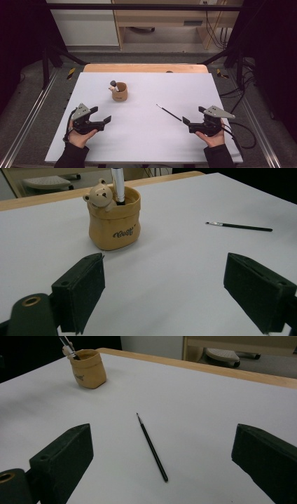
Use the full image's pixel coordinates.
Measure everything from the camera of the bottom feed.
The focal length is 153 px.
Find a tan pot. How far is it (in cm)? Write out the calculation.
Pixel: (87, 368)
Edge pixels: (81, 349), (94, 388)
Size in pixels = √((94 − 81)² + (388 − 349)²) = 41 px
Real size ≈ 10.6 cm
Depth = focal length × real size / size in pixels = 153 × 10.6 / 41 = 39.6 cm
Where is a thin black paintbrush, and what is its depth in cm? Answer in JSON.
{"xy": [152, 447], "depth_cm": 24.1}
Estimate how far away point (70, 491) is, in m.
0.069
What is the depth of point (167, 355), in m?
1.514
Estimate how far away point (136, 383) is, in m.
0.400
